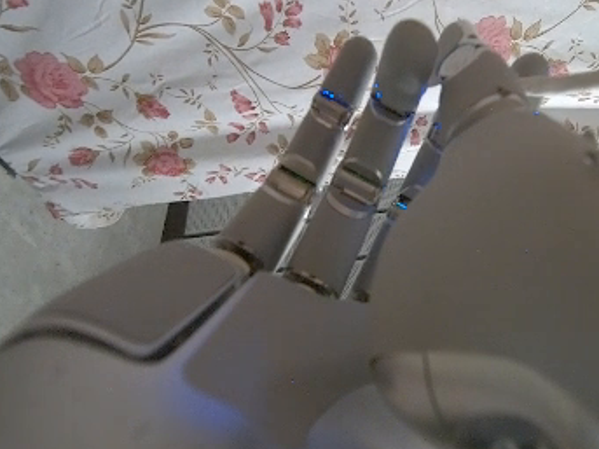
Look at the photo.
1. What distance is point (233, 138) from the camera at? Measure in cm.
I'd estimate 66.7 cm.
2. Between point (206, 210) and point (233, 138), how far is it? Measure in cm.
Just about 108.9 cm.
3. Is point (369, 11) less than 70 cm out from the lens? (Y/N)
Y
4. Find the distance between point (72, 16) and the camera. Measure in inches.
Maybe 21.3 in.
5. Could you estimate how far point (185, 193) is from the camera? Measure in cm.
Estimated at 75.8 cm.
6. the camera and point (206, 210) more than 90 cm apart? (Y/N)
Y
